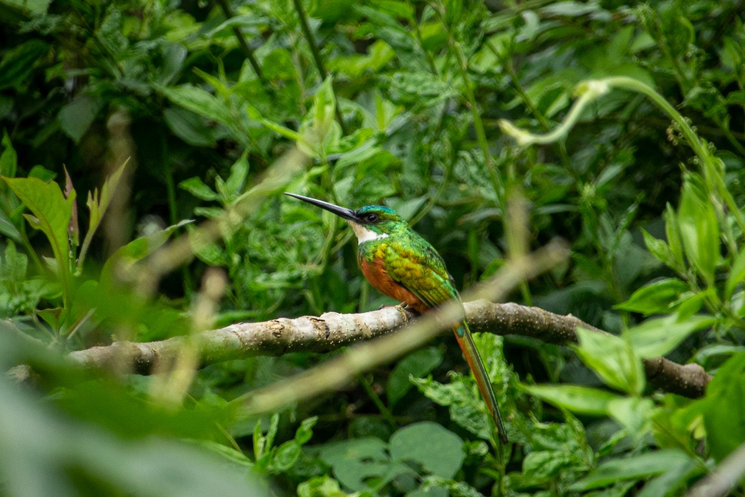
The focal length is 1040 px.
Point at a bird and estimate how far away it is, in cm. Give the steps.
Position in the image: (410, 276)
Endpoints: (295, 194), (508, 442)
Apparent size = √((508 - 295)² + (442 - 194)²) = 327 px
Actual size ≈ 20.5 cm
Distance from the camera = focal length · actual size / apparent size = 1040 · 20.5 / 327 = 65.2 cm
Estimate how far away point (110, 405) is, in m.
0.272
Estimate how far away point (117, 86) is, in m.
0.660
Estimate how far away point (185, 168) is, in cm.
71.9
